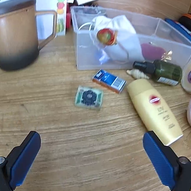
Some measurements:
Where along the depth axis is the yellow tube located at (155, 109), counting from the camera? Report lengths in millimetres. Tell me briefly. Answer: Maybe 153 millimetres.
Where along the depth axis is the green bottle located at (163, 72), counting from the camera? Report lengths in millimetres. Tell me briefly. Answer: Maybe 203 millimetres.
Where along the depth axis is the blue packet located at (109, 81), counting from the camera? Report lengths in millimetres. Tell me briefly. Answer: Maybe 202 millimetres.
